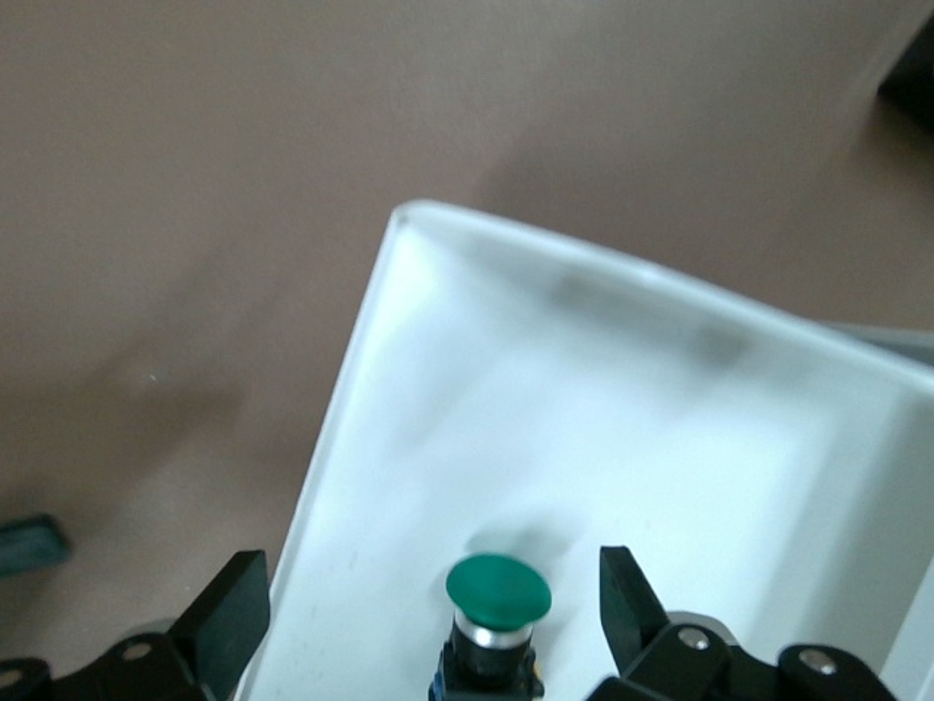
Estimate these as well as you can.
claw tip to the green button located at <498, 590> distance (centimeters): 4.6
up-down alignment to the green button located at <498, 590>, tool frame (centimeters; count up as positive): -2.8
